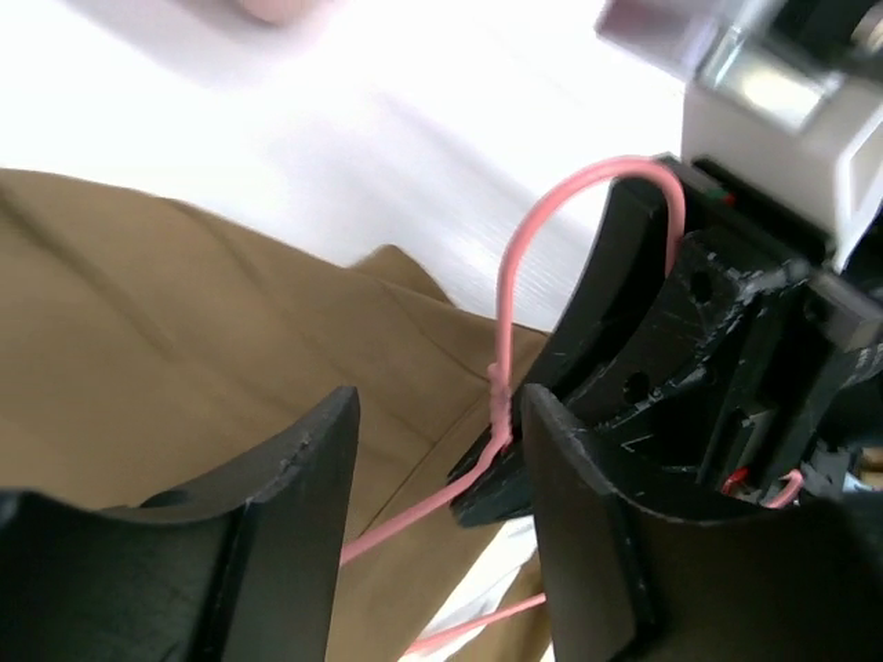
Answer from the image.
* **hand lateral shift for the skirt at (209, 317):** 4 inches left.
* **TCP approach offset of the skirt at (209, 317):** 3 inches.
